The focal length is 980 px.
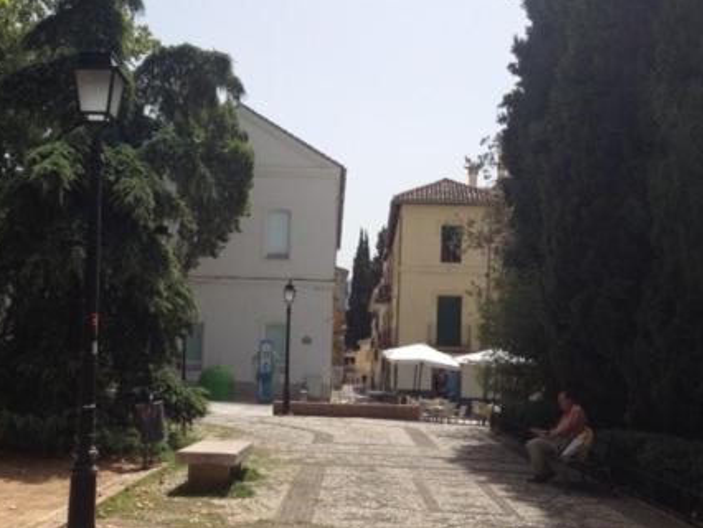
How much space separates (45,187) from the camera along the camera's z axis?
43.6 ft

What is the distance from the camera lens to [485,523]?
9723mm

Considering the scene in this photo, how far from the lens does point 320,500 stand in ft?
35.6

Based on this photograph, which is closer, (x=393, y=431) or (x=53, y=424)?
(x=53, y=424)

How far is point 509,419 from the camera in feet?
68.9

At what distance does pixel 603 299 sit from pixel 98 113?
9.02m

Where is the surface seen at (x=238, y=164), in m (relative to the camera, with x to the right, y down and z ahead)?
(-3.57, -3.14, 30.94)

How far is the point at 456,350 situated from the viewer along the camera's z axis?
50.9 meters

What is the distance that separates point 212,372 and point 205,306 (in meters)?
3.95

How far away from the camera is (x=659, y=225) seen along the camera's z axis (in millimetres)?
12347

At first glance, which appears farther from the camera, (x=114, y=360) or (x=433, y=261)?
(x=433, y=261)

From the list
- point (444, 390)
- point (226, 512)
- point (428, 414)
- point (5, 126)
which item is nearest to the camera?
point (226, 512)

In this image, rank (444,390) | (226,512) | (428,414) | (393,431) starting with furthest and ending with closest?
1. (444,390)
2. (428,414)
3. (393,431)
4. (226,512)

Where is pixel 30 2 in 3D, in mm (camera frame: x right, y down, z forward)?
(-9321, -7581, 28567)

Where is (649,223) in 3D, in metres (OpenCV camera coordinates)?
(4.27, -0.57, 14.14)

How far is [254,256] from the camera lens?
38277 mm

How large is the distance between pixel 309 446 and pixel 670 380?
24.5ft

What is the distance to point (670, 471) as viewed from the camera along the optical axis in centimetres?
1057

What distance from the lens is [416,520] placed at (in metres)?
9.77

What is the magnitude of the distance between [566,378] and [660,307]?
323cm

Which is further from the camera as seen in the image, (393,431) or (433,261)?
(433,261)

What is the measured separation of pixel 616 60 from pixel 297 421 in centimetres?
1286

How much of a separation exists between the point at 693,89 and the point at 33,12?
22642 millimetres
